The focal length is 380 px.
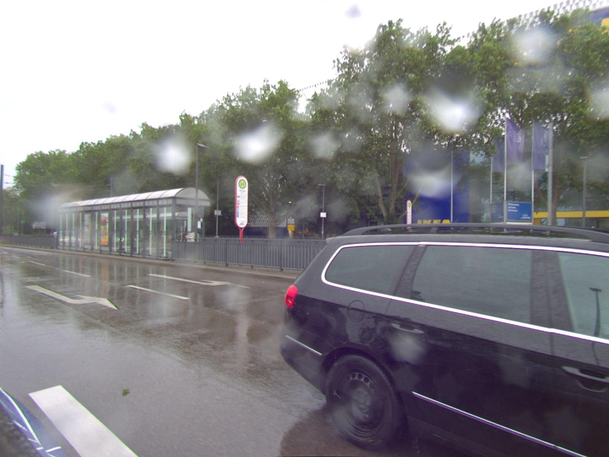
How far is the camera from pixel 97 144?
225ft

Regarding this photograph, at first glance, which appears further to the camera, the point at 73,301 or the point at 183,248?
the point at 183,248

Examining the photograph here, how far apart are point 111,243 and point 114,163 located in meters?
45.7

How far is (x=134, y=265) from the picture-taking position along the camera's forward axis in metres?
16.1

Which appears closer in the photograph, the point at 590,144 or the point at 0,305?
the point at 0,305

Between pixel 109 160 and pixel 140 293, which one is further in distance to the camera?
pixel 109 160

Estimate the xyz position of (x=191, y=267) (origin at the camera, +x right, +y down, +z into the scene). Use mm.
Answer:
(-4047, 1380, 13879)

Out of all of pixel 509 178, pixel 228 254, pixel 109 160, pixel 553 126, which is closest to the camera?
pixel 553 126

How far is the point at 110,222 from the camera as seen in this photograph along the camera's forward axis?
69.3 feet

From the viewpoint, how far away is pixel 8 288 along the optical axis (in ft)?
32.7

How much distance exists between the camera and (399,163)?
36.0 m

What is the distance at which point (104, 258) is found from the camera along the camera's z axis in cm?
1969

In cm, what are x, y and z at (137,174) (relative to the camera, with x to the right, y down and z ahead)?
(-2379, -751, 5555)

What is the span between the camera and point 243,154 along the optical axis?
42736 mm

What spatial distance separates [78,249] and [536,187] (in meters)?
36.3

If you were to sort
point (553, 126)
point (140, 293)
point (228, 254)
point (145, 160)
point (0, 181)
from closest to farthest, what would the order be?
point (553, 126), point (140, 293), point (228, 254), point (0, 181), point (145, 160)

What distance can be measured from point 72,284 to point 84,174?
62528 millimetres

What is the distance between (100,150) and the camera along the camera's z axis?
6481 cm

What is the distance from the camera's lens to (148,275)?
1236cm

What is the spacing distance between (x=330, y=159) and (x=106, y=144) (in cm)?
5325

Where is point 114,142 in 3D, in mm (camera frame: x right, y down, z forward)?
(-31617, -14004, 65020)

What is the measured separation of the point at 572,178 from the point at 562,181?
8.69 feet

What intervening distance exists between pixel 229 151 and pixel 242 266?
3156cm
